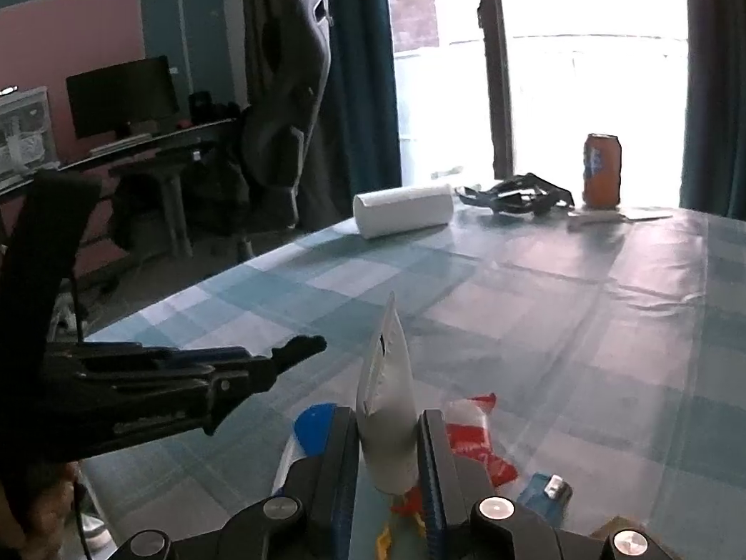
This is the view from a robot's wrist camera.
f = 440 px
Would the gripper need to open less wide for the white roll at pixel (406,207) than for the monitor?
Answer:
yes
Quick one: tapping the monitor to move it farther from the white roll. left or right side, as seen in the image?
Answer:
right
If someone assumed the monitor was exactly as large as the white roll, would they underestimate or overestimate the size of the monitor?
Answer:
underestimate
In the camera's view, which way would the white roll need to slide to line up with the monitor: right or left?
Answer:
left
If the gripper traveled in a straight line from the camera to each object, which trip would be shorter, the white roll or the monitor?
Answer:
the white roll
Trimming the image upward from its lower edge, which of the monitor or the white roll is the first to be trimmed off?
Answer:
the white roll
